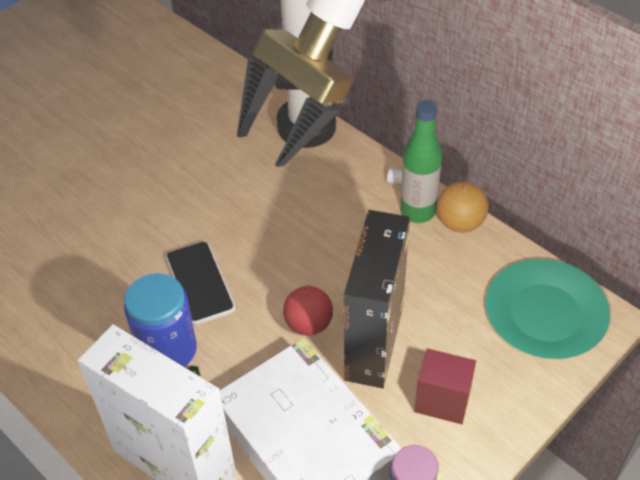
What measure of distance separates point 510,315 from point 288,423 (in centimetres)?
39.5

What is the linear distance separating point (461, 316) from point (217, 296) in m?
0.376

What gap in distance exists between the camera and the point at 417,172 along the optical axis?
147.3cm

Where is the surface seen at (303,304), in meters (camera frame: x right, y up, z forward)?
(-0.024, -0.094, 1.381)

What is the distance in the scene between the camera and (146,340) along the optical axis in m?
1.320

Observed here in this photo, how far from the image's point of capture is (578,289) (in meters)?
1.458

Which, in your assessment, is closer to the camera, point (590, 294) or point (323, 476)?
point (323, 476)

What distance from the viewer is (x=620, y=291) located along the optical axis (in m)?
1.756

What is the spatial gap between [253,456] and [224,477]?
0.164 ft

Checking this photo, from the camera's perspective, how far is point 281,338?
56.10 inches

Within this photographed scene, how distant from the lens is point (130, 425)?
46.60 inches

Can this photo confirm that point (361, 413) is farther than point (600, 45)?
No

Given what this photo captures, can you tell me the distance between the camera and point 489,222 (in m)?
1.561

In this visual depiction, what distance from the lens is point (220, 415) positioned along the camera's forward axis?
3.745 feet

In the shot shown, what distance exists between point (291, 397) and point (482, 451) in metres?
0.272

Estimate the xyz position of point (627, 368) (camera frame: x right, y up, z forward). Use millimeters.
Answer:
(609, -255, 1876)

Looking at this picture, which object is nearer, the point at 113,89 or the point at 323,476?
the point at 323,476
